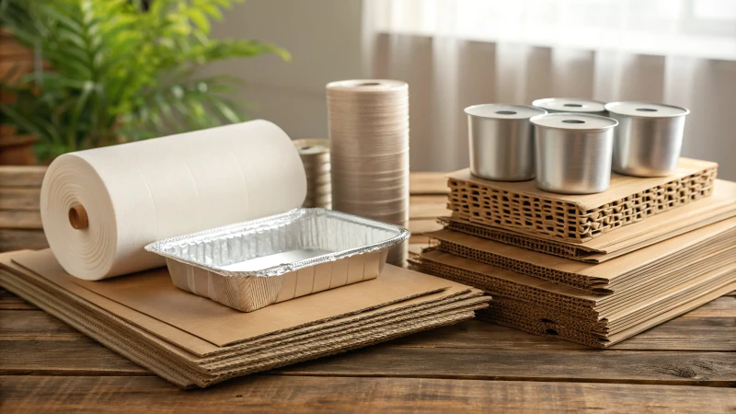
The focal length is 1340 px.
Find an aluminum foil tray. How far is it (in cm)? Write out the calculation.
Pixel: (278, 257)
Opposite edges: (169, 270), (407, 238)
Apparent span = √((407 − 169)² + (270 − 238)²) = 240 px
Actual span ≈ 20.9 cm
Distance = focal length × actual span ÷ apparent span = 1340 × 20.9 ÷ 240 = 116.7 cm
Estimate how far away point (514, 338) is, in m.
1.095
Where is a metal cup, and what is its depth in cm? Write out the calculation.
Pixel: (647, 138)
Opposite edges: (646, 176), (647, 103)
Apparent span = √((647 − 646)² + (176 − 103)²) = 73 px
Actual span ≈ 6.3 cm
Distance = focal length × actual span ÷ apparent span = 1340 × 6.3 ÷ 73 = 115.6 cm
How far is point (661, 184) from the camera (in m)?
1.162
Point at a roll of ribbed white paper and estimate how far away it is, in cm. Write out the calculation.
Pixel: (164, 193)
Opposite edges: (44, 226), (298, 155)
Apparent span = √((298 − 44)² + (226 − 155)²) = 264 px
Actual span ≈ 23.6 cm
Distance = focal length × actual span ÷ apparent span = 1340 × 23.6 ÷ 264 = 119.8 cm
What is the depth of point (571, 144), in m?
1.095
